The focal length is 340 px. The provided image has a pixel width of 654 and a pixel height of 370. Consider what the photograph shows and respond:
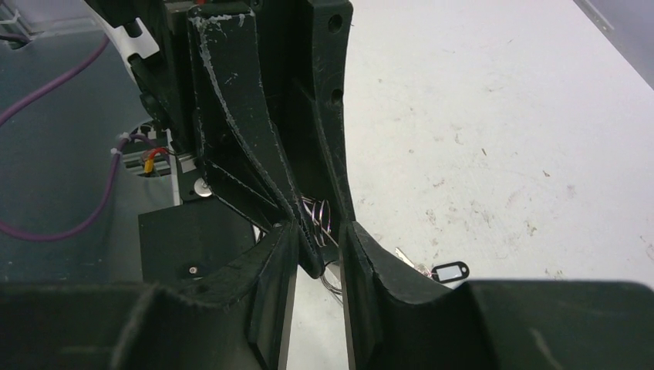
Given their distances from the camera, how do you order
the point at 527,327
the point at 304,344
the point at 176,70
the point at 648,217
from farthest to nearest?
the point at 648,217, the point at 304,344, the point at 176,70, the point at 527,327

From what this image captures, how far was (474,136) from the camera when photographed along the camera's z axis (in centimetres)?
50.2

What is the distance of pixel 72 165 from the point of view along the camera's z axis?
1.452 ft

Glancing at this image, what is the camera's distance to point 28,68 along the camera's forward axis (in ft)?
1.674

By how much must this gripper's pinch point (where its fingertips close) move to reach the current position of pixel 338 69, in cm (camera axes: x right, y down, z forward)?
(0.9, -7.0, 0.2)

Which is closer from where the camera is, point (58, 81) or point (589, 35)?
point (58, 81)

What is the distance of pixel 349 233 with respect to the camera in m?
0.121

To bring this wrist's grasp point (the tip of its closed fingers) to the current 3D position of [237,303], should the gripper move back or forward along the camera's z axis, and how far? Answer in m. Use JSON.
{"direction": "back", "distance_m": 0.094}

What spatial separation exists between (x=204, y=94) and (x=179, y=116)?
0.104 feet

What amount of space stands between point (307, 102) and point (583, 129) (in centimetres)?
55.9

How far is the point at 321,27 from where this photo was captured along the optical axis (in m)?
0.136

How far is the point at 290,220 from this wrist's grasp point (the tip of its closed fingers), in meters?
0.013

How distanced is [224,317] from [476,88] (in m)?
0.592

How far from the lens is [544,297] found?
0.033 m

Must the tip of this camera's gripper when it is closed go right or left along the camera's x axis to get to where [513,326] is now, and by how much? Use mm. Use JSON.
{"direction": "right", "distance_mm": 21}

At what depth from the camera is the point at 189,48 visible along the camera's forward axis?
13.3 centimetres

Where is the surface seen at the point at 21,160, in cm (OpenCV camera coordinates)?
(-40.5, -3.2, 44.1)

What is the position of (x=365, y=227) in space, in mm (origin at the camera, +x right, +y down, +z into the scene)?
(53, 54, 428)

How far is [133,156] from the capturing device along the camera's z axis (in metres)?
0.449

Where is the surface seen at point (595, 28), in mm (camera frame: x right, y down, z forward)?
(518, -299, 634)

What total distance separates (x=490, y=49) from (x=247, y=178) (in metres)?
0.590

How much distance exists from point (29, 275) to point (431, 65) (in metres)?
0.629

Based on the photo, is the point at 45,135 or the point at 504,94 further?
the point at 504,94

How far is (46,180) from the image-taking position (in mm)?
431

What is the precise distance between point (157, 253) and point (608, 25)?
0.889 metres

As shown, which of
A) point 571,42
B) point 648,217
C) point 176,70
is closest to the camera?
point 176,70

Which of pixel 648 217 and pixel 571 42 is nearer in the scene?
pixel 648 217
